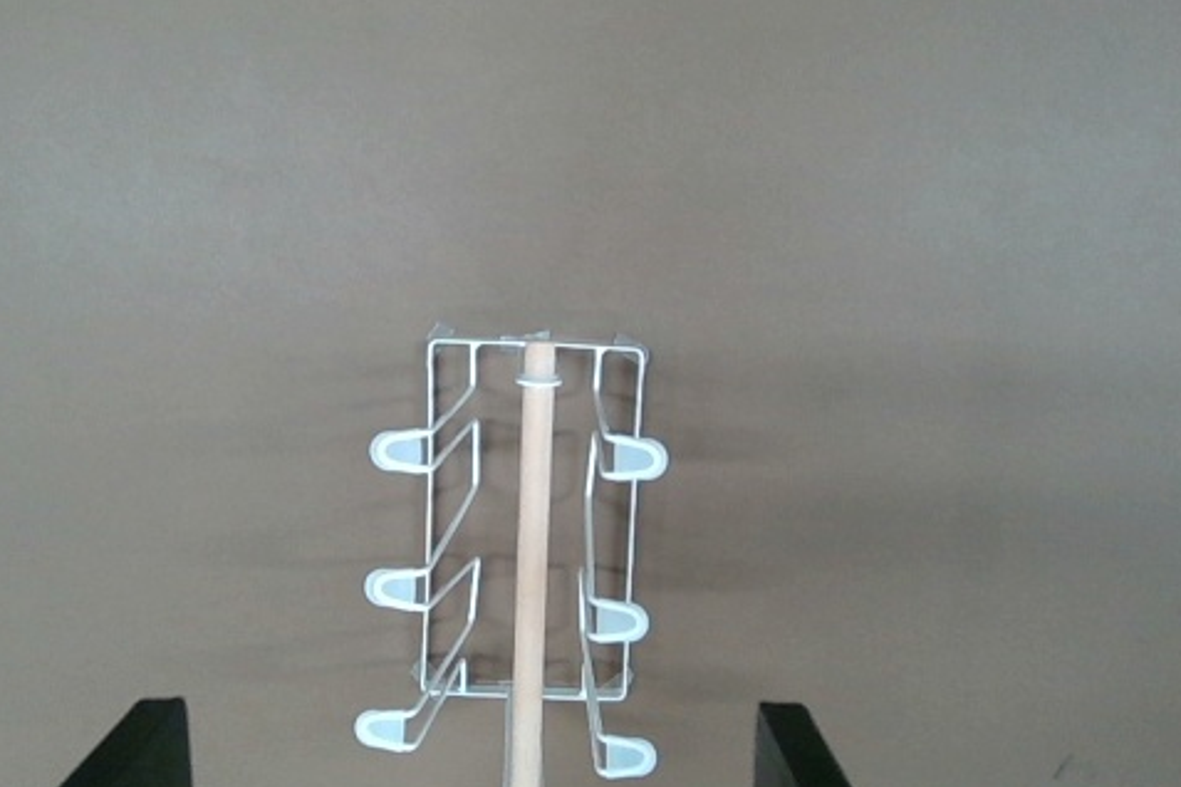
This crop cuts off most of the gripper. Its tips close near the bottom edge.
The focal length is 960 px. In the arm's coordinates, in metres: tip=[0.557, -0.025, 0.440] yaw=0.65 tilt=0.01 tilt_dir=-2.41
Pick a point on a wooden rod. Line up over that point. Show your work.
Wooden rod: pixel (538, 379)
Going straight down, the gripper lands at: (521, 433)
Gap right in the image ≈ 0.012 m
Gap up in the image ≈ 0.047 m
Image right, in the arm's axes = (cos(yaw), sin(yaw)) = (cos(0.65), sin(0.65)) = (0.796, 0.605)
Image up, in the arm's axes = (-sin(yaw), cos(yaw)) = (-0.605, 0.796)
Move = gap right × image right + gap up × image up = 0.012 × (0.796, 0.605) + 0.047 × (-0.605, 0.796) = (-0.019, 0.045) m
New position = tip + move = (0.557, -0.025) + (-0.019, 0.045) = (0.538, 0.020) m
Distance to move = √((-0.019)² + 0.045²) = 0.049 m
Lined up before the move (within 0.02 m)? 0.049 ≥ 0.02, so no
